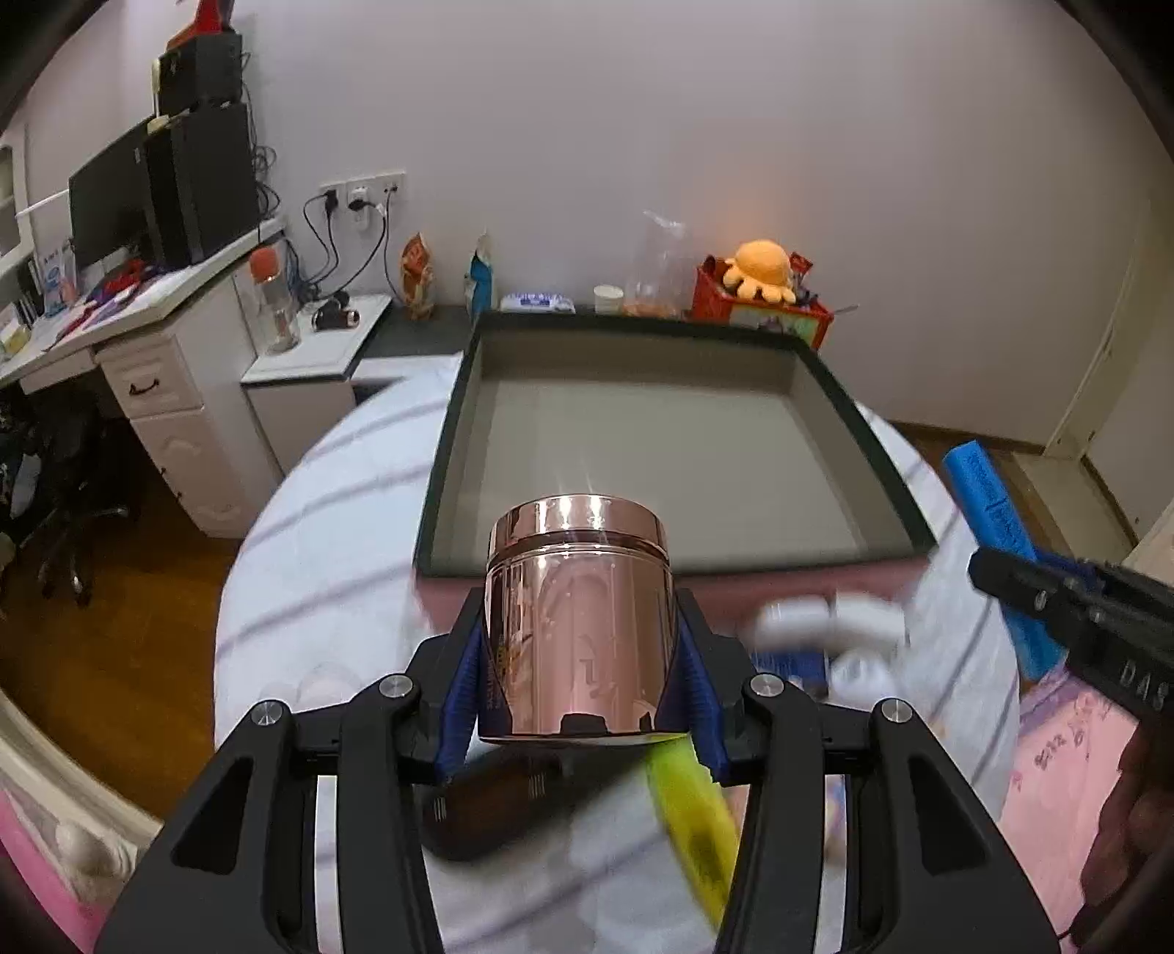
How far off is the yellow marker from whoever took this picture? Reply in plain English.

The camera is 5.6 inches from the yellow marker.

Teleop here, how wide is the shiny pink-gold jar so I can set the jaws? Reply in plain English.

It's about 1.7 inches across.

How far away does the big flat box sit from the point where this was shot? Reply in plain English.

Maybe 9.5 inches.

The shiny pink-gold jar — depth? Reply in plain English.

About 3.5 inches from the camera.

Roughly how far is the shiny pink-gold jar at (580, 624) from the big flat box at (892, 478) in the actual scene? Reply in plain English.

Roughly 10.1 inches.

